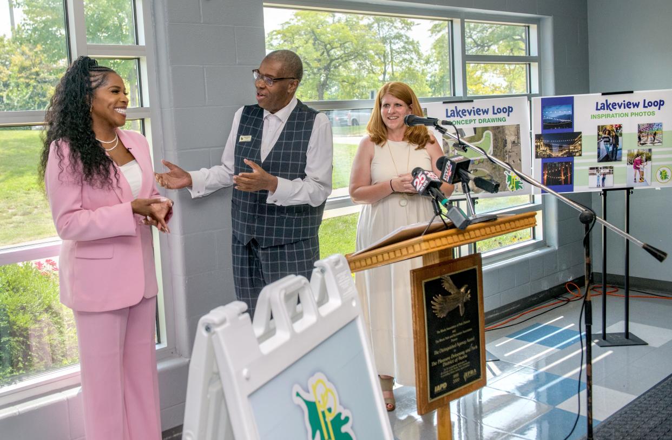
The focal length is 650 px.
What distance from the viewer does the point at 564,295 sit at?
5301 millimetres

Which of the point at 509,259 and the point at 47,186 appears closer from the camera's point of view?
the point at 47,186

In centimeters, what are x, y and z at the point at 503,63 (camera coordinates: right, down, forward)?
(127, -119, 498)

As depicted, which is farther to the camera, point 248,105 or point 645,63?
point 645,63

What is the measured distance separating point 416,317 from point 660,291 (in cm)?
401

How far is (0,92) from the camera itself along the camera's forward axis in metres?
2.50

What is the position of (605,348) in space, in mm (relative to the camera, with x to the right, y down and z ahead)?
(1646, 786, 3994)

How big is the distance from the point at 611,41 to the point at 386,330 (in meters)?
3.63

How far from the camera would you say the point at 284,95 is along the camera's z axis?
8.90 ft

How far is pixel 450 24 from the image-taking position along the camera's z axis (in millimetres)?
4562

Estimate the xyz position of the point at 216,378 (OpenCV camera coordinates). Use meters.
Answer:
(-0.19, 0.26, 1.06)

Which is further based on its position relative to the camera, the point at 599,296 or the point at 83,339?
the point at 599,296

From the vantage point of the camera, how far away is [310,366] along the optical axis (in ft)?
3.87

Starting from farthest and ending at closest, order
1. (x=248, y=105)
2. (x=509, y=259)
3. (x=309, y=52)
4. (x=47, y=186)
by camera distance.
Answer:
1. (x=509, y=259)
2. (x=309, y=52)
3. (x=248, y=105)
4. (x=47, y=186)

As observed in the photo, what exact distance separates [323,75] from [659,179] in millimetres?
2245

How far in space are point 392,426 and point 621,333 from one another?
2028 mm

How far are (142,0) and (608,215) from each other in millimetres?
4259

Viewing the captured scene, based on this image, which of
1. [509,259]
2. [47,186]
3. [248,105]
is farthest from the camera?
[509,259]

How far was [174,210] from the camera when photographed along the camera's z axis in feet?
9.58

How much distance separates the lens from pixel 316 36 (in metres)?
3.65

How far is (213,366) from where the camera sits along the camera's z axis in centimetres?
104

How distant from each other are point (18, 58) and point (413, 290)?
1.79m

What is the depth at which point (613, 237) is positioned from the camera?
554 centimetres
